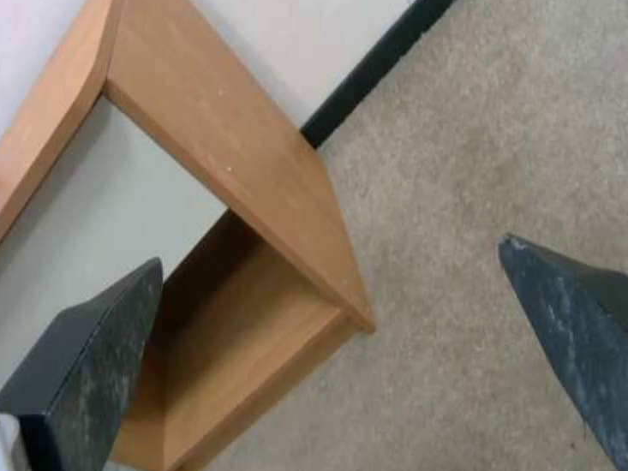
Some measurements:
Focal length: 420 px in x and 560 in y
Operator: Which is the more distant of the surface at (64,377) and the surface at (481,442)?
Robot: the surface at (481,442)
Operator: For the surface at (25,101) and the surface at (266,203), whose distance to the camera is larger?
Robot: the surface at (25,101)
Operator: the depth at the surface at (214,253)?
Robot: 32.5 in
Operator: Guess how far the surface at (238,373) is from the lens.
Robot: 26.2 in
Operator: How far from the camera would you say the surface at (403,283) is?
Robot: 24.5 in
